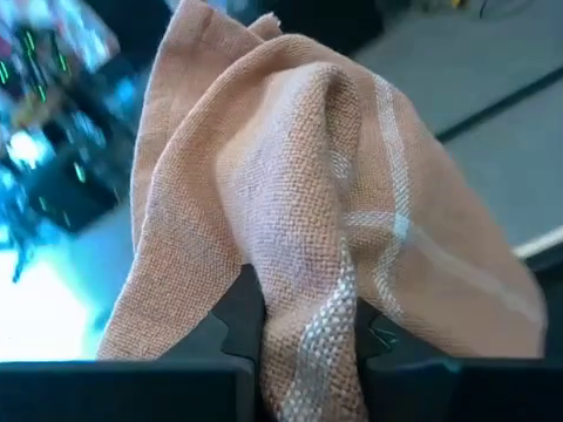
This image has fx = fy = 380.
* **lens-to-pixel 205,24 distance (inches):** 5.8
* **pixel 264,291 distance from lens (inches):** 3.4
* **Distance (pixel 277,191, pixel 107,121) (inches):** 149.3
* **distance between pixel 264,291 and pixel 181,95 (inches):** 3.8
